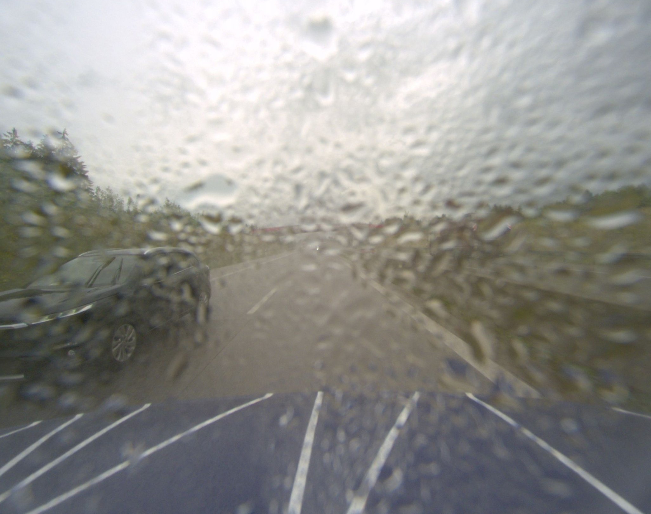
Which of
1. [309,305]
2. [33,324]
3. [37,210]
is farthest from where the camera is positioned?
[37,210]

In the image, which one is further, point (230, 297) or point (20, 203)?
point (20, 203)

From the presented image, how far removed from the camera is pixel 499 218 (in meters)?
16.9

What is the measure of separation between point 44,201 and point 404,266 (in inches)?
965

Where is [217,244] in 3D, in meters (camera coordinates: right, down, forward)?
(-15.48, -1.82, 40.77)

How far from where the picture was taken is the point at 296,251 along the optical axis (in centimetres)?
406

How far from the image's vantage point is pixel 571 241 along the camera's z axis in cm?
2433

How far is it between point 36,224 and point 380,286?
19.7 meters

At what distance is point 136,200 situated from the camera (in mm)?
31523

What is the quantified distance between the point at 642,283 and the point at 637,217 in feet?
54.5

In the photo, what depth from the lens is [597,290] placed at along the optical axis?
947 cm

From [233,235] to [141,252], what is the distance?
37.6 metres

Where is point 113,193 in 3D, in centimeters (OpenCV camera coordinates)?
(-2193, -661, 2925)

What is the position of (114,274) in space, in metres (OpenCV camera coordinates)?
(-3.79, 0.31, 5.13)

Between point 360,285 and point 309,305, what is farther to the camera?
point 360,285

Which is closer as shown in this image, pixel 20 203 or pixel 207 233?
pixel 20 203

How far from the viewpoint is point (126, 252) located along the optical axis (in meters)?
19.9

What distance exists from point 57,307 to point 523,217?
1990cm

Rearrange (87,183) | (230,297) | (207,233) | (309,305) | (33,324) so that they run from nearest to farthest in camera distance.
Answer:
(33,324) < (309,305) < (230,297) < (207,233) < (87,183)

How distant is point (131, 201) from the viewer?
3097 cm

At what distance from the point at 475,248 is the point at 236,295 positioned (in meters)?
15.4

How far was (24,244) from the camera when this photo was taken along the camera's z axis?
14.2 meters

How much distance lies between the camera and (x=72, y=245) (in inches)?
665
